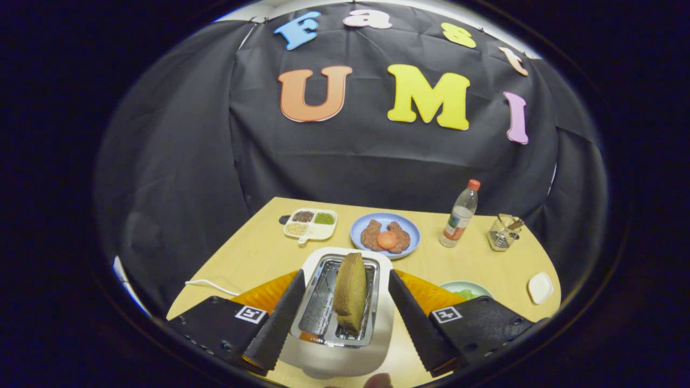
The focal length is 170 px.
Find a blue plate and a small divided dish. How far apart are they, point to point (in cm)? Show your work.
Blue plate: pixel (384, 217), depth ≈ 58.3 cm
Small divided dish: pixel (308, 227), depth ≈ 53.0 cm
Gap across the image ≈ 25.2 cm
Depth gap = 58.3 − 53.0 = 5.3 cm
Total distance = √(gap across the image² + depth gap²) = √(25.2² + 5.3²) = 25.8 cm
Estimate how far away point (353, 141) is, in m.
0.68
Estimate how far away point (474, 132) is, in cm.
57.2
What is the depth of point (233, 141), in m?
0.65
